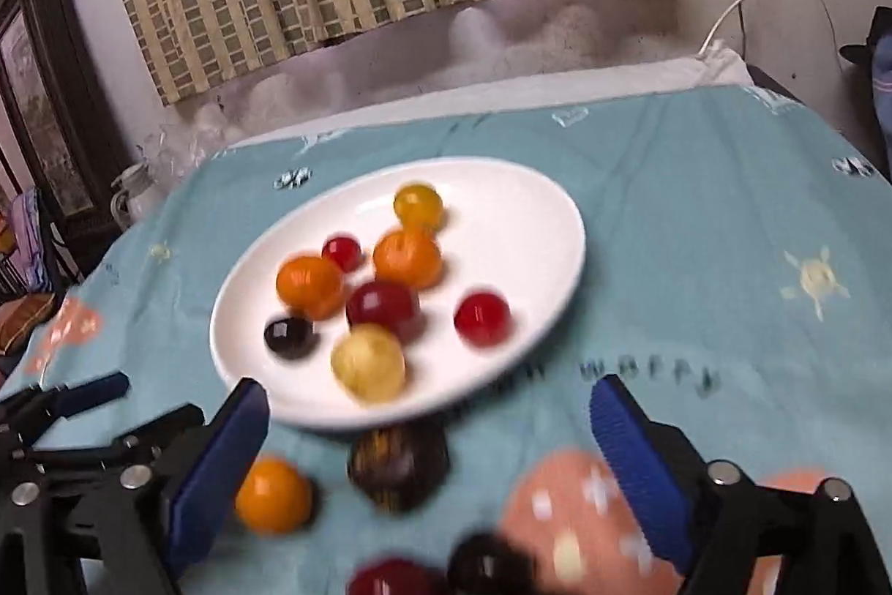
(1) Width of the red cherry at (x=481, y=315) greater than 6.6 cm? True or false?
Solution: False
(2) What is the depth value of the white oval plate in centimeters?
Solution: 31.1 cm
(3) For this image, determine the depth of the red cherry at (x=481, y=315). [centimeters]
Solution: 22.9 cm
